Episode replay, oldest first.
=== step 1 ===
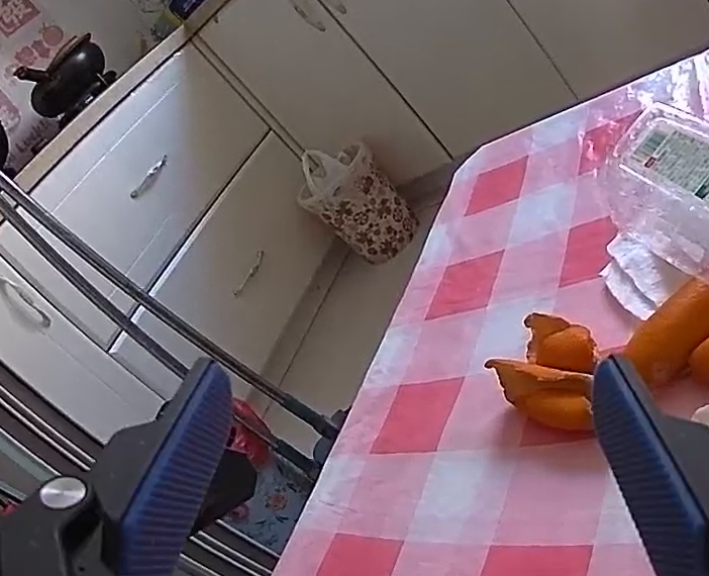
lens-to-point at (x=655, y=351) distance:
26.5 centimetres
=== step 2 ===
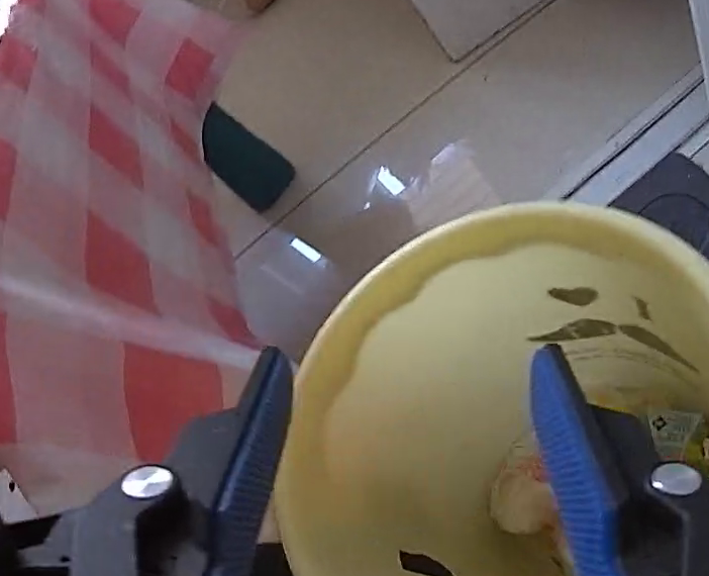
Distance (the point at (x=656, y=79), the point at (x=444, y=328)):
39.4 centimetres
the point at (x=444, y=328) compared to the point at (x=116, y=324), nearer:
the point at (x=116, y=324)
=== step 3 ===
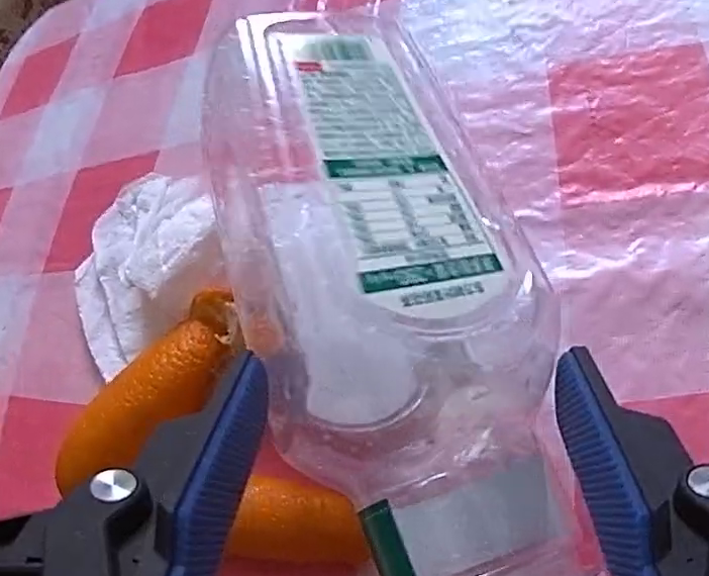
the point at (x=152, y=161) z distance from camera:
25.7 centimetres
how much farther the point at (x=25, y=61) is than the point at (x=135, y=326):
15.0 centimetres
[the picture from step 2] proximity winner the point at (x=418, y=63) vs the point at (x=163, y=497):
the point at (x=163, y=497)
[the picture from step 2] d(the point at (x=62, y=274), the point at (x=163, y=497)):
21.7 centimetres
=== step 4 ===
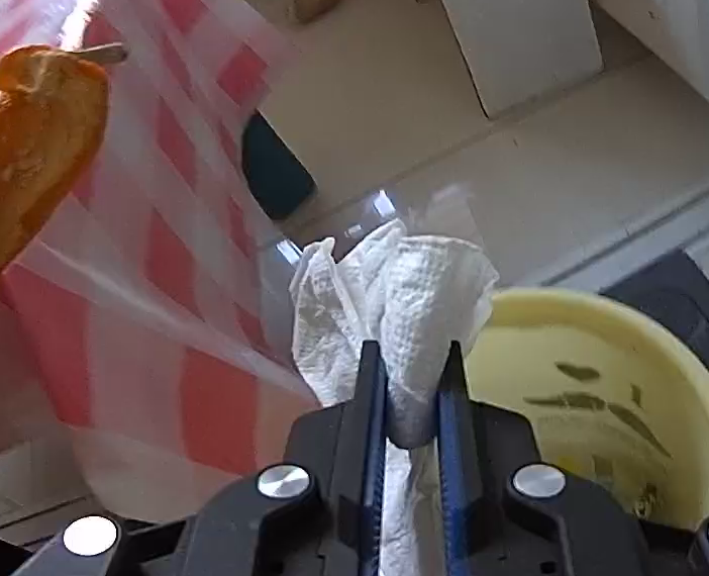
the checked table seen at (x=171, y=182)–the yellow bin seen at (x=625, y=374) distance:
29.0 centimetres
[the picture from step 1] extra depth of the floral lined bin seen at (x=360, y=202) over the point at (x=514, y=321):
111.3 centimetres
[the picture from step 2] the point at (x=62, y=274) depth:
26.3 centimetres
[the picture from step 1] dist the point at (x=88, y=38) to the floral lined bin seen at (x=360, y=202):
89.5 centimetres
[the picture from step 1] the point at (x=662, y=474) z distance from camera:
8.3 centimetres
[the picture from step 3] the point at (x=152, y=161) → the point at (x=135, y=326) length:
8.0 centimetres
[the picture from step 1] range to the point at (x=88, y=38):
151.8 centimetres
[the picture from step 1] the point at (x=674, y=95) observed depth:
41.4 centimetres
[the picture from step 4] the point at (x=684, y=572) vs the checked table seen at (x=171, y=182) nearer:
the point at (x=684, y=572)
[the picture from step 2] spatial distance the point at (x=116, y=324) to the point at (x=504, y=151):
44.6 centimetres
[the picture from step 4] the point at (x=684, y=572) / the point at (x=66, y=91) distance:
12.8 centimetres
